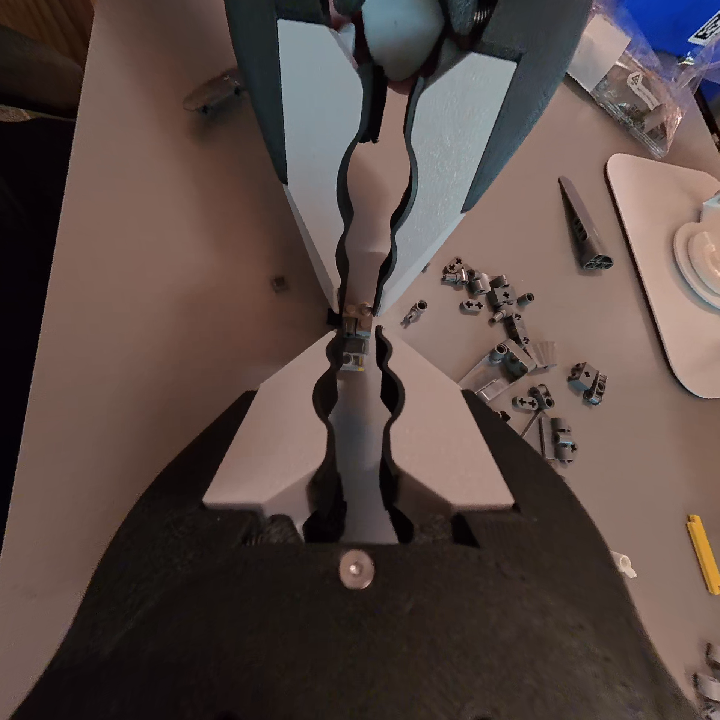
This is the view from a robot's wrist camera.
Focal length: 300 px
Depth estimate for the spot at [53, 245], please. That's 19.4 centimeters.
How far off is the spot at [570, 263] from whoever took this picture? Looks like 23.1 centimeters.
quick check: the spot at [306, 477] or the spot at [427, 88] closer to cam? It's the spot at [306, 477].
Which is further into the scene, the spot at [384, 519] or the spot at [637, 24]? The spot at [637, 24], I'd say.
